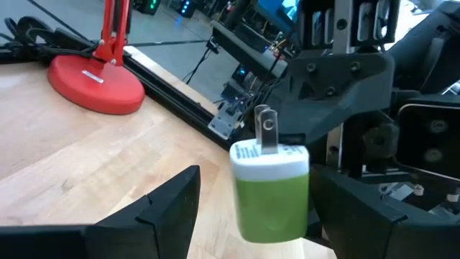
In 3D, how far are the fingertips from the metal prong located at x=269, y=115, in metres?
Approx. 0.032 metres.
